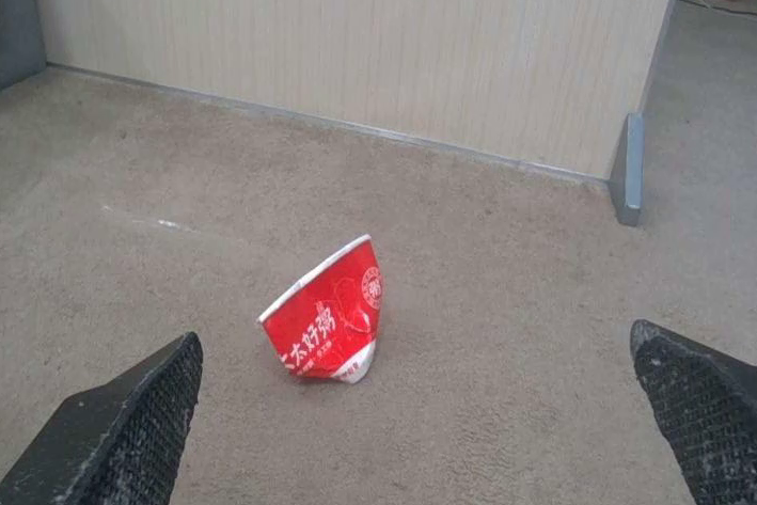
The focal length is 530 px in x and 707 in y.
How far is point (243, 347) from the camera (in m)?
0.602
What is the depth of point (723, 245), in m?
0.886
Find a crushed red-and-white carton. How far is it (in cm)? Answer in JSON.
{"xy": [330, 318], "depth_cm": 57.6}
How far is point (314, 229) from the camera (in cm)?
78.5
